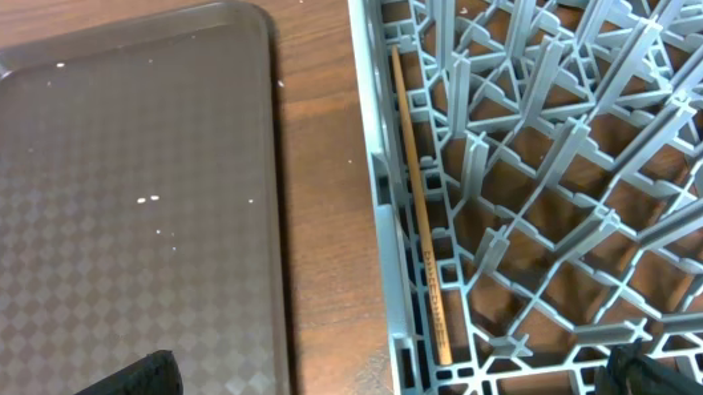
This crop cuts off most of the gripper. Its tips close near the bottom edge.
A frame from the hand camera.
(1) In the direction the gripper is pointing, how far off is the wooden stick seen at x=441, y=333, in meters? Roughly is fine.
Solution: 0.15 m
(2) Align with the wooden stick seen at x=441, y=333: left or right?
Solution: right
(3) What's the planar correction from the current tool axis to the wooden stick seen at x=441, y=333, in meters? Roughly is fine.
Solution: right by 0.04 m, then down by 0.10 m
